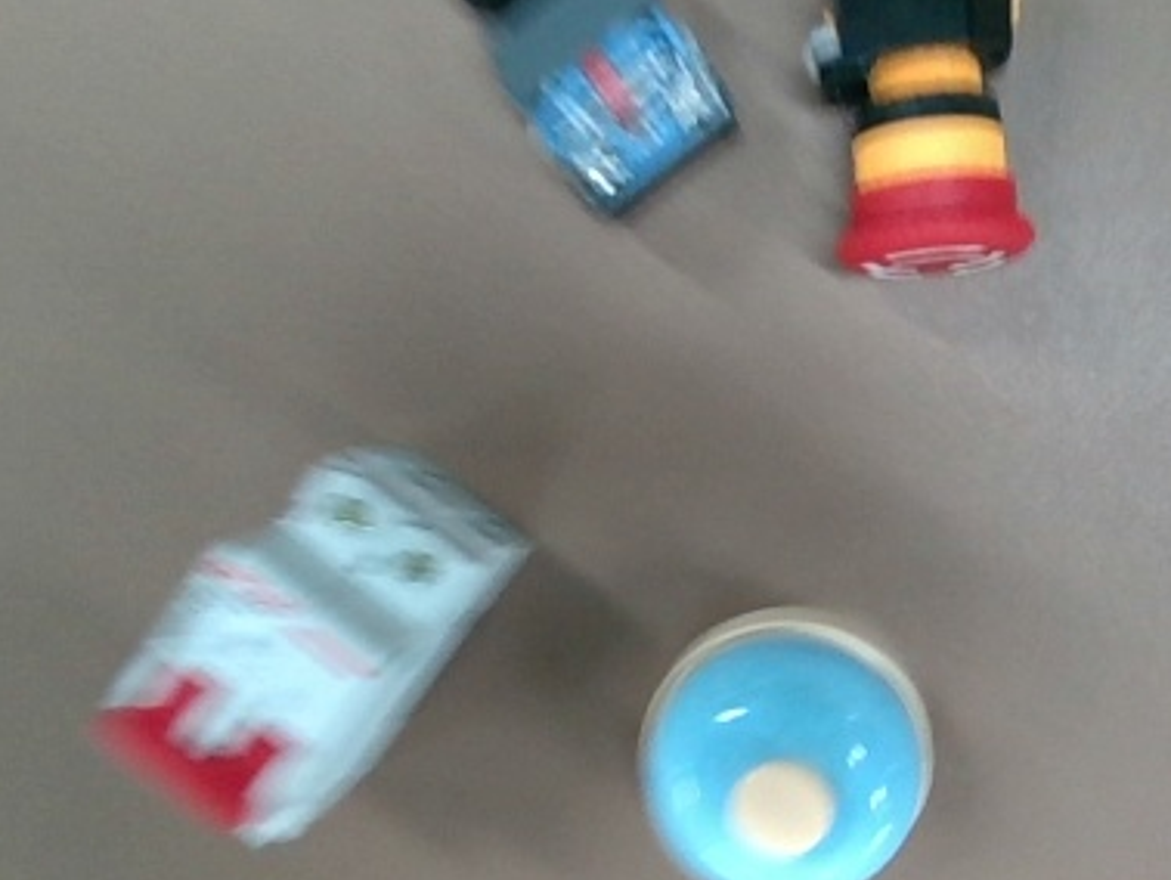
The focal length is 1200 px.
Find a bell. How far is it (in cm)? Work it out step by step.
Location: (788, 763)
Opposite edges: (678, 864), (888, 654)
Size in pixels = sqrt((888 - 678)**2 + (864 - 654)**2) = 297 px
Physical size ~ 6.3 cm
Distance = focal length * physical size / size in pixels = 1200 * 6.3 / 297 = 25.5 cm
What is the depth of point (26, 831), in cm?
30.6
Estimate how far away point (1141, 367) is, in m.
0.254
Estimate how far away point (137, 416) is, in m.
0.279
